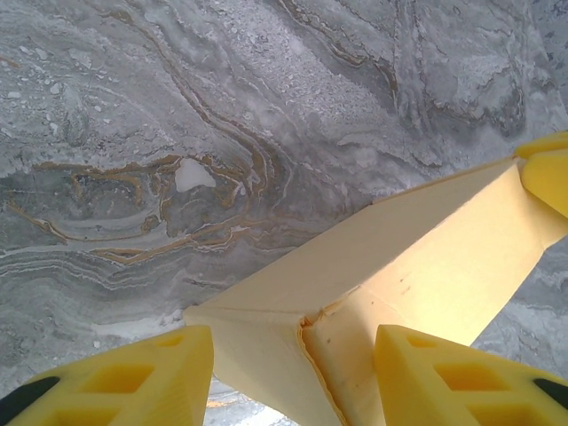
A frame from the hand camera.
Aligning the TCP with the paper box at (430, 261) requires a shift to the right.
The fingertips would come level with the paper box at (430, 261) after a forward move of 27 mm.
